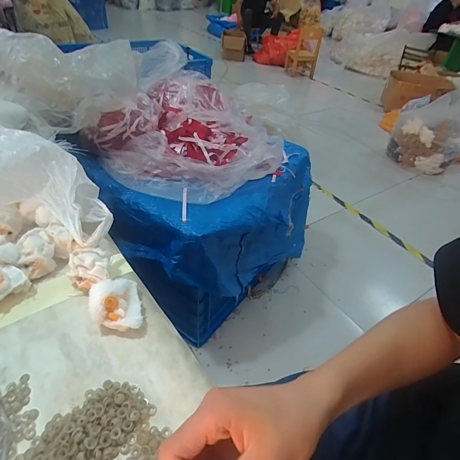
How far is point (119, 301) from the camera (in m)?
0.342
